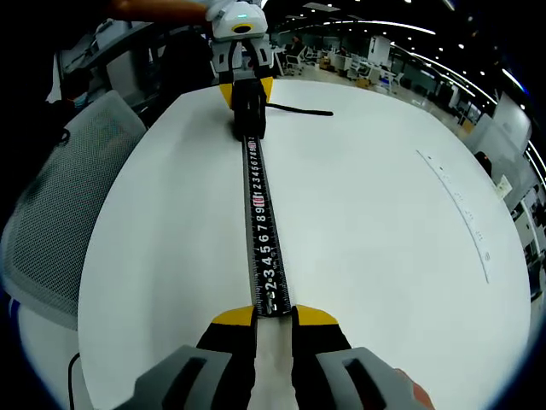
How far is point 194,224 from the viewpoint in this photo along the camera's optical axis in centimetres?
16.4

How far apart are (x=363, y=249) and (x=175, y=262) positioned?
17.2 cm

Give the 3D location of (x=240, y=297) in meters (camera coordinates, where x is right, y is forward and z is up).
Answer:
(-0.028, 0.129, -0.061)

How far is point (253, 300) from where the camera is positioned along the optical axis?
5.02 inches

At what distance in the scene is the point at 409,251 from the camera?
0.496ft

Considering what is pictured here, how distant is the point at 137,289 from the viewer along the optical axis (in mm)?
123

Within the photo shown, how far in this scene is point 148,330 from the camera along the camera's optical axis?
0.340ft

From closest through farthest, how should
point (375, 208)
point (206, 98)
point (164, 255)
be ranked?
point (164, 255) < point (375, 208) < point (206, 98)

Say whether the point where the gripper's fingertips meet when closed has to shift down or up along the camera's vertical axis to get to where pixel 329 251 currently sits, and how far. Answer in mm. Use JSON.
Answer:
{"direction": "up", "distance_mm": 33}

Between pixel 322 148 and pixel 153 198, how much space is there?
23.4cm

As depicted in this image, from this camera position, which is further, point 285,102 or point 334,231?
point 285,102

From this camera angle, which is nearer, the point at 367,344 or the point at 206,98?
the point at 367,344

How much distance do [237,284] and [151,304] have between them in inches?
3.29

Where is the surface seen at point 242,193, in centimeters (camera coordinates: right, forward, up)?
(-3.5, 18.6, 2.7)

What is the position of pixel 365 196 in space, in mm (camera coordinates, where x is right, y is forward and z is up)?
(103, 189, 26)

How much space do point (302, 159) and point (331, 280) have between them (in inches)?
6.00

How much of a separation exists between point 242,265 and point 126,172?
0.848 ft

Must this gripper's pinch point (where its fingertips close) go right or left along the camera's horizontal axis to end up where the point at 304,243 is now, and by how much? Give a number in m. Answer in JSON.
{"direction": "right", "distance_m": 0.021}

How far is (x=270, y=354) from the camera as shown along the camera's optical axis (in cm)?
10.4

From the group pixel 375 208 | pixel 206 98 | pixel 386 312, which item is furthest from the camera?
pixel 206 98

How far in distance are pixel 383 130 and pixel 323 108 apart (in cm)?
13.9

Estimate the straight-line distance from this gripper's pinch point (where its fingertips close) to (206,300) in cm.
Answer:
5.9

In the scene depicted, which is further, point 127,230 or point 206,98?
point 206,98

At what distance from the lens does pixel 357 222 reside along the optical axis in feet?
0.56

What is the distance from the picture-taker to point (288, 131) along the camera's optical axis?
0.859 feet

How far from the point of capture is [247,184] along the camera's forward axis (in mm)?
185

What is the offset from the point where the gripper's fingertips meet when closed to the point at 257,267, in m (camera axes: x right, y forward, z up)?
(-0.018, 0.007, 0.025)
